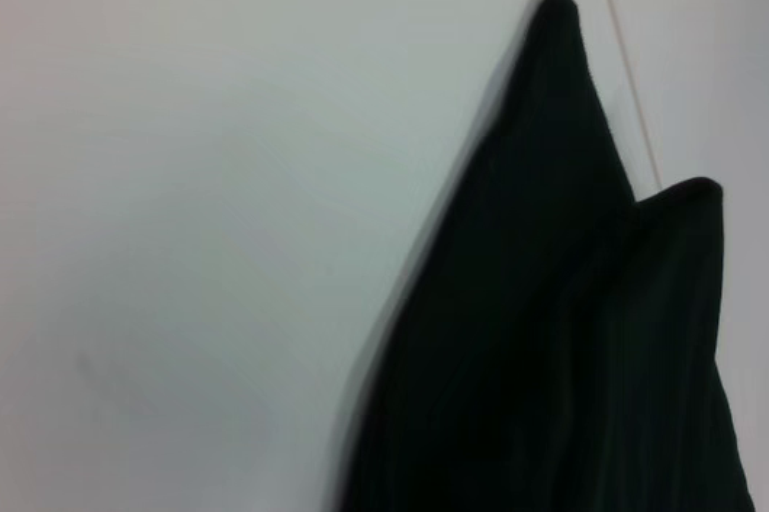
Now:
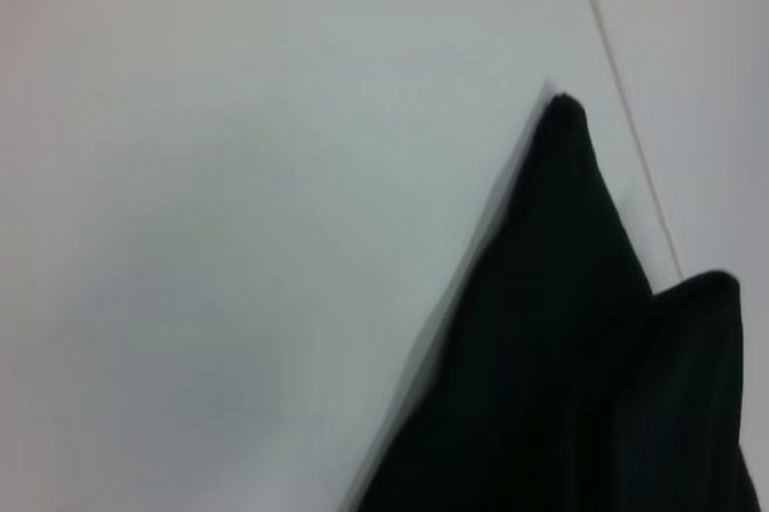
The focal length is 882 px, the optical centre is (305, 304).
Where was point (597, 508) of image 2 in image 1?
[589, 394]
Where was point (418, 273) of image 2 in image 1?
[418, 157]
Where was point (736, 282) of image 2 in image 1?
[719, 187]
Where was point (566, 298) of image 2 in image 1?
[557, 196]
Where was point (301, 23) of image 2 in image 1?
out of view
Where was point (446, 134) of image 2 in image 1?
[445, 17]
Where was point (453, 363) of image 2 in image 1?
[451, 250]
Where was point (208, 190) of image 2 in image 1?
[215, 45]
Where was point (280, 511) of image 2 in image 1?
[287, 380]
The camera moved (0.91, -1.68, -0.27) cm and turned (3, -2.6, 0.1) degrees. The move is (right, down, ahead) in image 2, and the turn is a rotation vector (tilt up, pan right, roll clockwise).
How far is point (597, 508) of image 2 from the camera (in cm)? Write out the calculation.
Match in image 1: (589, 394)
Lens distortion: small
With the camera's turn undone = (589, 394) rotated by (-3, 2.6, -0.1) degrees = (636, 442)
Shift in y = 442 − 508 = -66 px
Pixels from centre = 442 − 304 = 138 px
Depth = (focal length × move down − pixels from centre × move ahead) / shift = (882 × (-1.68) − 138 × (-0.27)) / (-66) = (-1481.76 − (-37.26)) / (-66) = -1444.5 / (-66) = 21.9 cm
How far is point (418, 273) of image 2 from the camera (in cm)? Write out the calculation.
Match in image 1: (418, 157)
Lens distortion: small
With the camera's turn undone = (418, 157) rotated by (-3, 2.6, -0.1) degrees = (458, 203)
Shift in y = 203 − 273 = -70 px
Pixels from centre = 203 − 304 = -101 px
Depth = (focal length × move down − pixels from centre × move ahead) / shift = (882 × (-1.68) − (-101) × (-0.27)) / (-70) = (-1481.76 − 27.27) / (-70) = -1509.03 / (-70) = 21.6 cm
